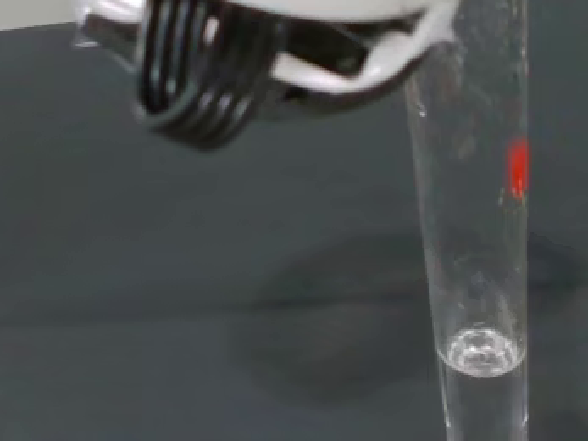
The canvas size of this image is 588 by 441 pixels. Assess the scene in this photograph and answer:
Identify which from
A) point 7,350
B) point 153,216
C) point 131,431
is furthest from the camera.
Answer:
point 153,216

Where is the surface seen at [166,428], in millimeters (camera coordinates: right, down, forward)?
(-60, 99, 485)

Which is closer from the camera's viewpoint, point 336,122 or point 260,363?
point 260,363

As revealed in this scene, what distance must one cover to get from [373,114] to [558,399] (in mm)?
247

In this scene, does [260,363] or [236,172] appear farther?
[236,172]

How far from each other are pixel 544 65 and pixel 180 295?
0.279m

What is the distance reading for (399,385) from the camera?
48.4cm

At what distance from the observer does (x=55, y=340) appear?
0.542m

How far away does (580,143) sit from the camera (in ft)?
1.968

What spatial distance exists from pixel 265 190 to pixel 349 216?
0.059m

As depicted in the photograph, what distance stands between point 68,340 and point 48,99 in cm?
24.3

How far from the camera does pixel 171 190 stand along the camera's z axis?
0.626 metres

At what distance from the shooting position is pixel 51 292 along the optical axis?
0.572 meters

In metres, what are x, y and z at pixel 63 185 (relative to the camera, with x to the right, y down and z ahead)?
(-0.144, -0.022, 0.646)

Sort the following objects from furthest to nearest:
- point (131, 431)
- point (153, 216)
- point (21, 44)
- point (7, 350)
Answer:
1. point (21, 44)
2. point (153, 216)
3. point (7, 350)
4. point (131, 431)

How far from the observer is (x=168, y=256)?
0.580 m

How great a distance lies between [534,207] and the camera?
56.5 cm

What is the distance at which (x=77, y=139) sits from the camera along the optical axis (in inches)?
26.89

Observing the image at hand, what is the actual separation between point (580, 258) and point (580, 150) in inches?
3.50

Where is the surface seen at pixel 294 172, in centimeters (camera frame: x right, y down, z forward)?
(0.0, -2.9, 62.1)

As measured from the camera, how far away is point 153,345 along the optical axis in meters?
0.529

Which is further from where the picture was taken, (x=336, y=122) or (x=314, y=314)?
(x=336, y=122)

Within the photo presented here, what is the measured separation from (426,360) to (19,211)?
281mm
